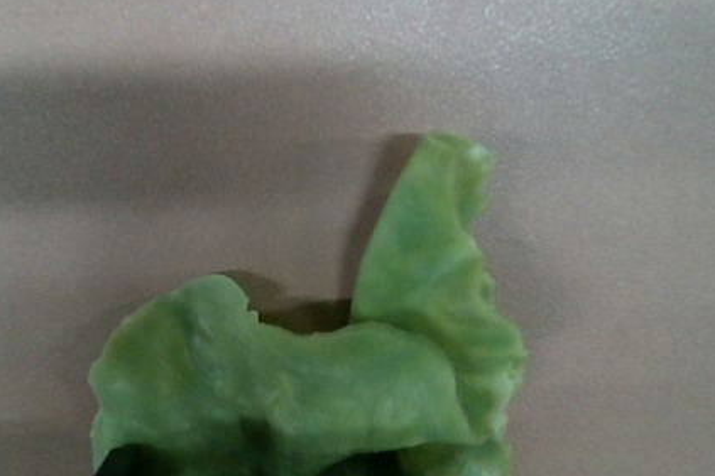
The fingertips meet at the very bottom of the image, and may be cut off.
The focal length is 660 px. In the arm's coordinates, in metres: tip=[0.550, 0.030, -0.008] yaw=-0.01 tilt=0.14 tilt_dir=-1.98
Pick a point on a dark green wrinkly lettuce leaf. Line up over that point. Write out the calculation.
Dark green wrinkly lettuce leaf: pixel (249, 412)
Going straight down, the gripper lands at: (253, 475)
Gap right in the picture ≈ 0.002 m
Gap up in the picture ≈ 0.028 m
Picture right, in the arm's axes = (cos(yaw), sin(yaw)) = (cos(-0.01), sin(-0.01)) = (1.000, -0.010)
Picture up, in the arm's axes = (-sin(yaw), cos(yaw)) = (0.010, 1.000)
Move = gap right * picture right + gap up * picture up = 0.002 * (1.000, -0.010) + 0.028 * (0.010, 1.000) = (0.002, 0.028) m
New position = tip + move = (0.550, 0.030) + (0.002, 0.028) = (0.552, 0.058) m
Length of the move = sqrt(0.002^2 + 0.028^2) = 0.028 m
Lined up already (within 0.02 m)? 0.028 >= 0.02, so no
